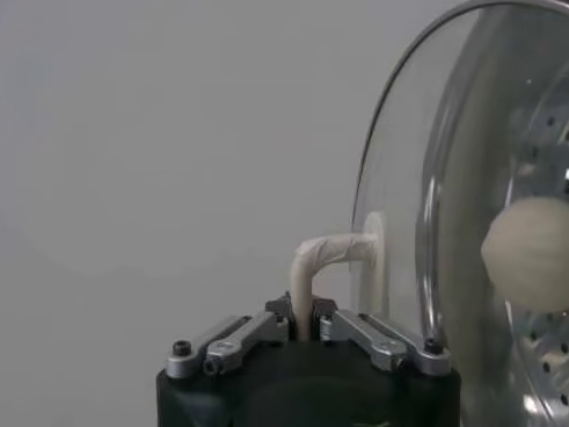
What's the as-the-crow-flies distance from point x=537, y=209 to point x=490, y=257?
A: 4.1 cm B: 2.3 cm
A
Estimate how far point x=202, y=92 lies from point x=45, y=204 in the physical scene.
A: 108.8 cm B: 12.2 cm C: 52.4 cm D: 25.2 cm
D
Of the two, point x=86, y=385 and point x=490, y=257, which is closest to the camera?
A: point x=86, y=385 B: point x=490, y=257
B
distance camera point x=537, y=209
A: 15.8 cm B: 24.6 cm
B
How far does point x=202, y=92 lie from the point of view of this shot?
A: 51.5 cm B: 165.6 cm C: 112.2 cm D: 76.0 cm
A
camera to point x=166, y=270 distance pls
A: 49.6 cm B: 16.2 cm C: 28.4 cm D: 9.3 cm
A
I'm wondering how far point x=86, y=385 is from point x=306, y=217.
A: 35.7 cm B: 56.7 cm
A
